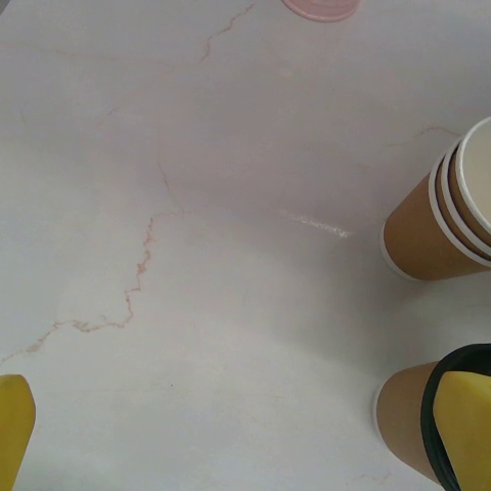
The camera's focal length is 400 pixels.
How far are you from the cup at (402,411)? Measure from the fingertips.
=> 0.195 meters away.
